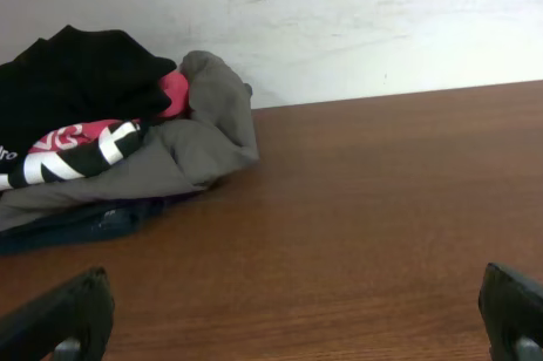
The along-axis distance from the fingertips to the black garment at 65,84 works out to 30.9 centimetres.
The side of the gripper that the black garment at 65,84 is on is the left.
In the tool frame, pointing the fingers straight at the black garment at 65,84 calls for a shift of 24.3 centimetres to the left and 3.9 centimetres down.
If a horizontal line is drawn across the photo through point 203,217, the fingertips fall below it.
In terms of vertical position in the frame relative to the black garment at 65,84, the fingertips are further down.
